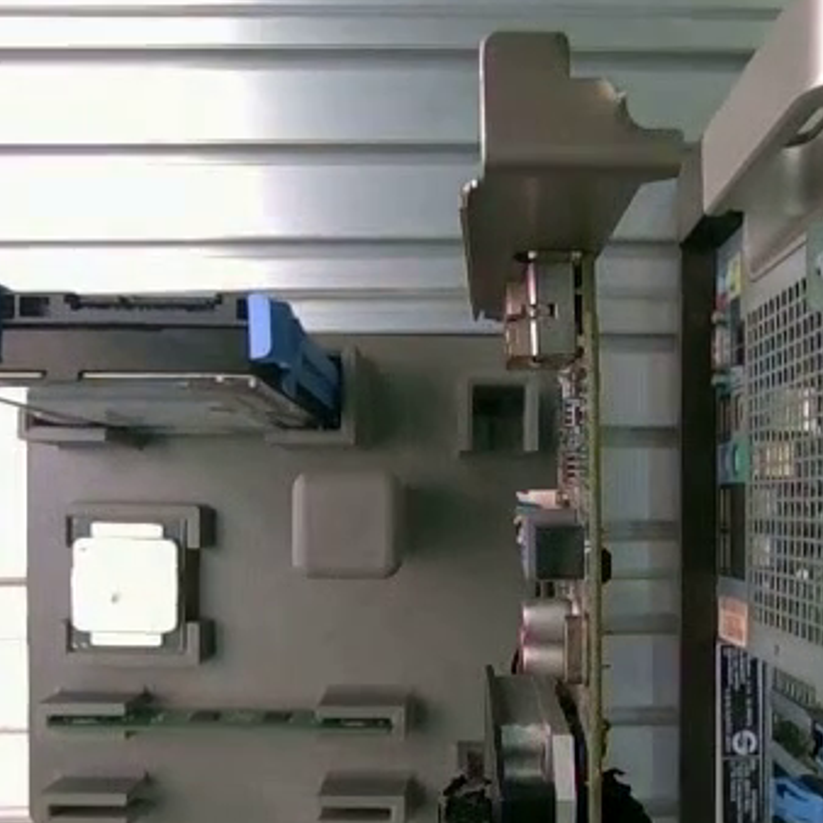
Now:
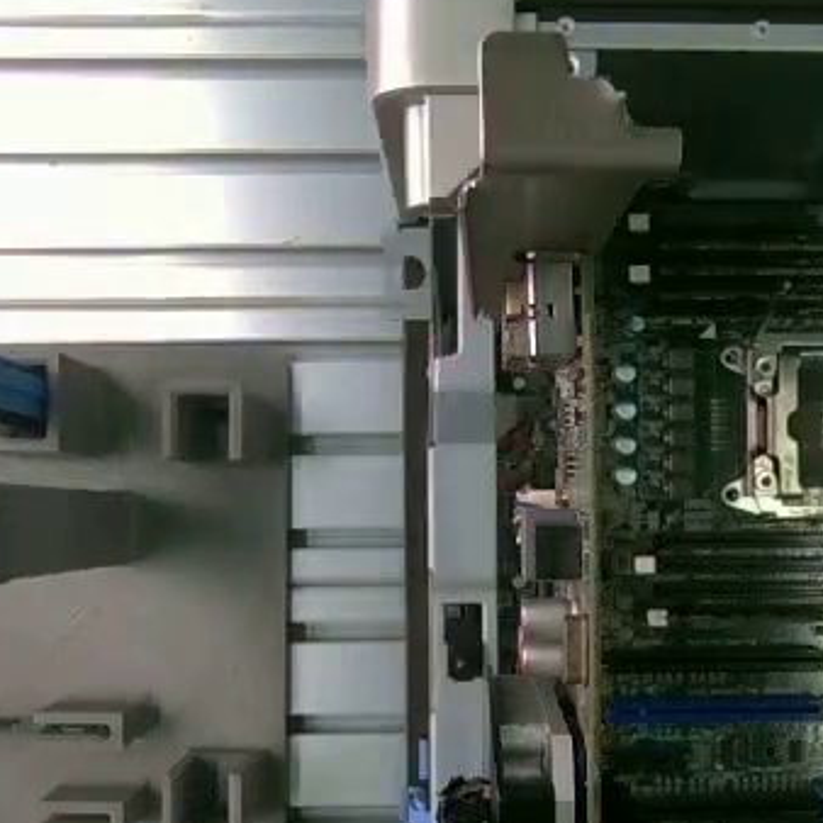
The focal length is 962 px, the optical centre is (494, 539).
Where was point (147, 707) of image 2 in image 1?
[414, 701]
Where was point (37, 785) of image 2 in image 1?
[310, 779]
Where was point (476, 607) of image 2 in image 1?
out of view
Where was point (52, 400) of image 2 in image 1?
[346, 391]
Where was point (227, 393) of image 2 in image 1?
[524, 384]
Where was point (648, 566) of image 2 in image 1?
out of view
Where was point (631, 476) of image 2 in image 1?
out of view
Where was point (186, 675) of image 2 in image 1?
[451, 668]
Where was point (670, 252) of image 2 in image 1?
out of view
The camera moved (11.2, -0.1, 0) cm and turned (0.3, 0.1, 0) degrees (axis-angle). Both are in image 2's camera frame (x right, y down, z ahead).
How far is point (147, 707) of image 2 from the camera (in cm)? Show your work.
Same point in image 1: (414, 701)
Lens distortion: small
Without the rotation = (414, 701) rotated by (-0.3, -0.1, 0) degrees = (412, 706)
Shift in x = 412 - 147 = 265 px
Pixels from centre = 412 - 494 = -82 px
Depth = (focal length · move right - pixels from centre · move ahead) / shift = (962 · 11.2 - (-82) · 0) / 265 = (10774.4 - 0) / 265 = 10774.4 / 265 = 40.7 cm
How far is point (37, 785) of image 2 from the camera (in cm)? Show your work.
Same point in image 1: (310, 779)
Lens distortion: small
Without the rotation = (310, 779) rotated by (-0.3, -0.1, 0) degrees = (308, 784)
Shift in x = 308 - 37 = 271 px
Pixels from centre = 308 - 494 = -186 px
Depth = (focal length · move right - pixels from centre · move ahead) / shift = (962 · 11.2 - (-186) · 0) / 271 = (10774.4 - 0) / 271 = 10774.4 / 271 = 39.8 cm
